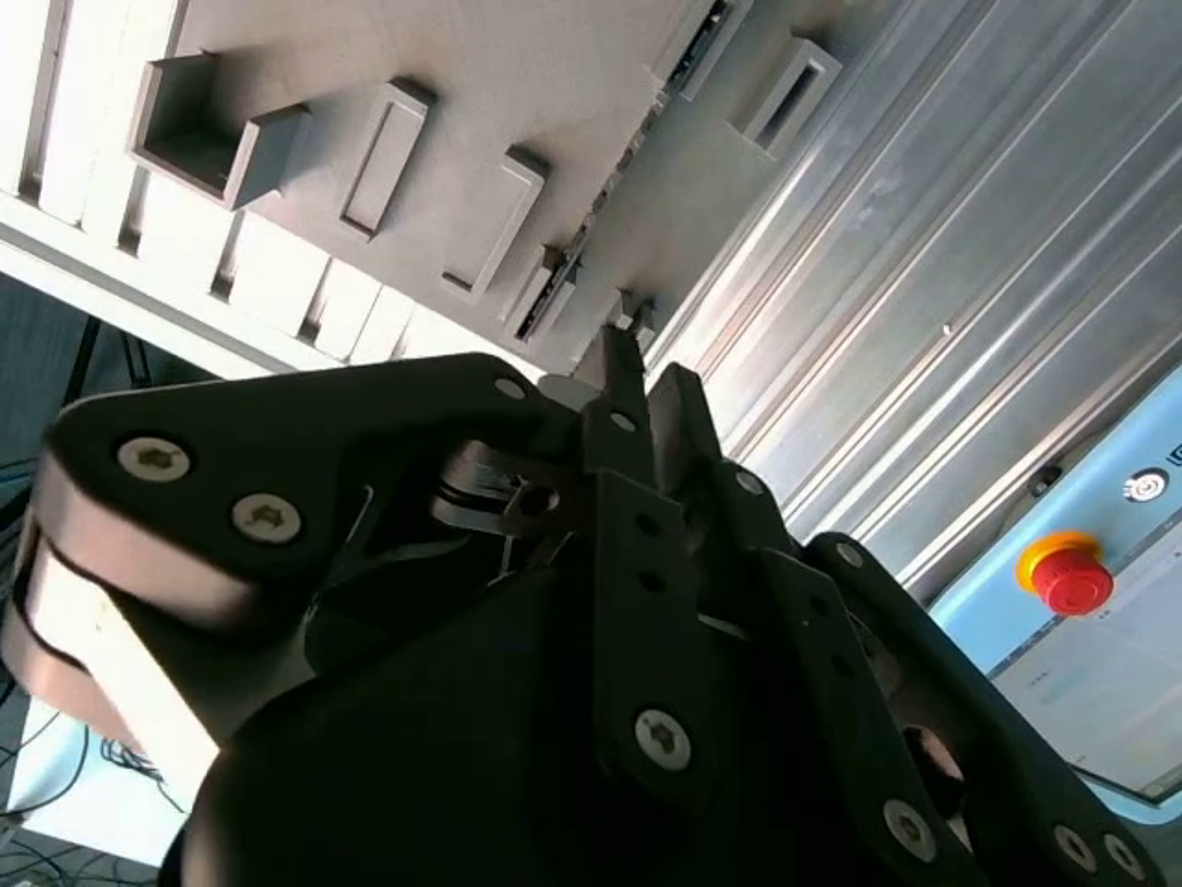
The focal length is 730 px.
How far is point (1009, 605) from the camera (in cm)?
34.3
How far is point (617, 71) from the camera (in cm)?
25.7
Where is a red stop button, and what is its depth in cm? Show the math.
Position in the image: (1073, 577)
Endpoints: (1047, 537), (1079, 616)
Size in the image = sqrt((1079 - 1047)**2 + (616 - 537)**2) = 85 px
Real size ~ 3.6 cm
Distance from the camera = focal length * real size / size in the image = 730 * 3.6 / 85 = 30.9 cm
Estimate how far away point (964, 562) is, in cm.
37.2
